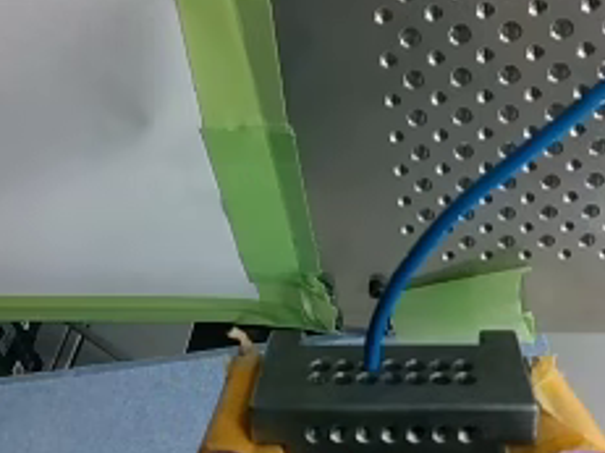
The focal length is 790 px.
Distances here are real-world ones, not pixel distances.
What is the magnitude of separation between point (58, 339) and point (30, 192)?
689 millimetres

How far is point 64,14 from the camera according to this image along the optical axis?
0.35 metres

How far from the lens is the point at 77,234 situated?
44.8 centimetres

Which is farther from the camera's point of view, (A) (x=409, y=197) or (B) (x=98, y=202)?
(B) (x=98, y=202)

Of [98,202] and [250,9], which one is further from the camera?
[98,202]

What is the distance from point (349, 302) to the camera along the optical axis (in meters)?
0.45

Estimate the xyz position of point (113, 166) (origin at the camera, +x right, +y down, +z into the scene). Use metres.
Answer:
(-0.092, -0.029, 0.404)

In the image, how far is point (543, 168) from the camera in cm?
36.1

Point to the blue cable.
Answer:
[551, 134]

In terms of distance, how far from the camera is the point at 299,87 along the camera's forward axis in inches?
13.79

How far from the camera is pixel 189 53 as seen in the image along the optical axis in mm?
347

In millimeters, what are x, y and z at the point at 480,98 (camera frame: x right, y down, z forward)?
(78, -56, 341)

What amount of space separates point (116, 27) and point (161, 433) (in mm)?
271

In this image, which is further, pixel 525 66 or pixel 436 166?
pixel 436 166

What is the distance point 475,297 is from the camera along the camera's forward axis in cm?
41.9

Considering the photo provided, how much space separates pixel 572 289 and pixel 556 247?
0.115ft

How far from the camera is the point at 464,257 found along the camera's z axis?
41.1cm

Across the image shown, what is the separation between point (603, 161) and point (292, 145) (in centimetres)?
14.4
